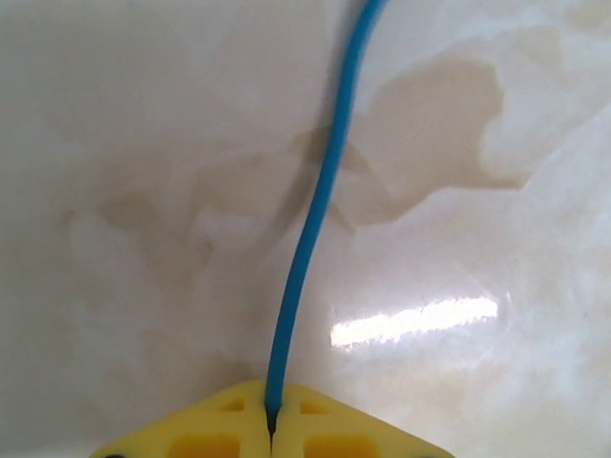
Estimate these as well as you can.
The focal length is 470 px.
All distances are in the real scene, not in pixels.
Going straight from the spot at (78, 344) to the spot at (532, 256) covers 9.1 centimeters.
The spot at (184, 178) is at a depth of 8.1 centimeters.
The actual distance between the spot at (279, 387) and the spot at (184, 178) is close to 4.1 centimeters.
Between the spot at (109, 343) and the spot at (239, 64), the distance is 5.6 centimeters.
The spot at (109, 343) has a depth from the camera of 8.5 centimeters.
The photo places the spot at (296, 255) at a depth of 8.6 centimeters.
